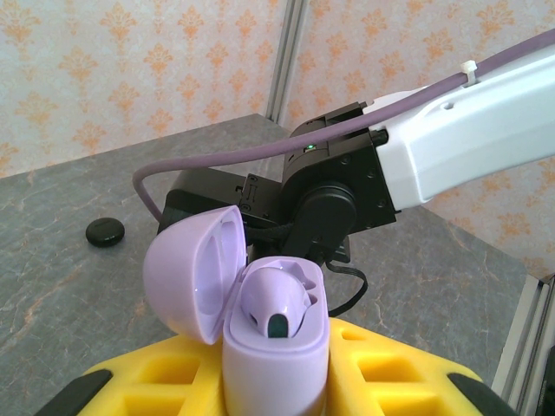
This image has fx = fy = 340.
what is distance of the lilac charging case @ <277, 356> to the camera
Answer: around 0.056 meters
how far away is point <210, 197> from point <321, 154>
Answer: around 0.080 meters
So how far away from us is point <16, 399> in this picture?
Answer: around 0.310 meters
what depth is point <392, 173> at
Answer: around 0.192 meters
Please tell me the depth of point <210, 197> as seen from the camera.
Answer: around 0.228 meters
